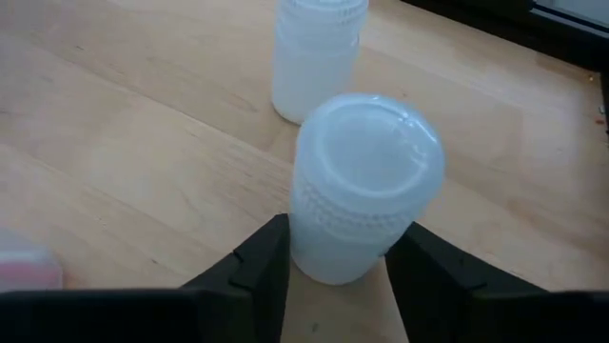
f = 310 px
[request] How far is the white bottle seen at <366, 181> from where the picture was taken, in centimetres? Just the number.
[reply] 6.9
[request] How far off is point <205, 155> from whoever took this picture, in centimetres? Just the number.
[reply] 13.5
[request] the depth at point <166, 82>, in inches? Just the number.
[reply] 6.1
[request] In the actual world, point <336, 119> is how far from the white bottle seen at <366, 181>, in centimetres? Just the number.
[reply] 1.7
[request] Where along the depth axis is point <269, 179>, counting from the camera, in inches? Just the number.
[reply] 5.2
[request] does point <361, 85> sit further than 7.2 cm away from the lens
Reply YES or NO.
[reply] YES
